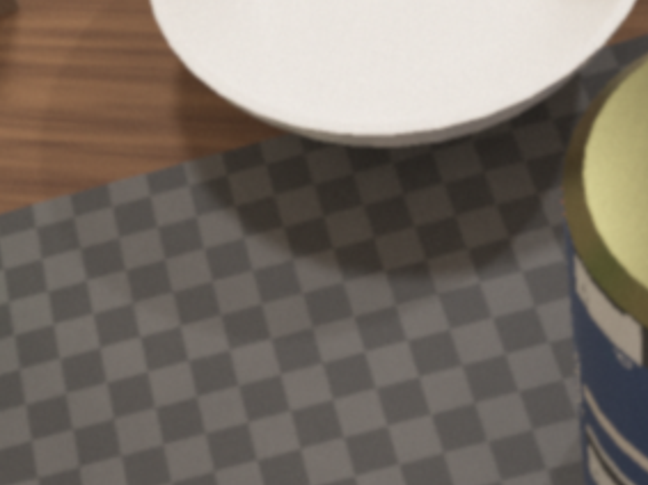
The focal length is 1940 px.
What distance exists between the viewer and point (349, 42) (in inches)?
20.12

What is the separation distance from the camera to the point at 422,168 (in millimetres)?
490

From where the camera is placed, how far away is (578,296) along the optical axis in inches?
14.09

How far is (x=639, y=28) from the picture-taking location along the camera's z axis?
506 mm

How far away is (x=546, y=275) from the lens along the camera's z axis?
468mm
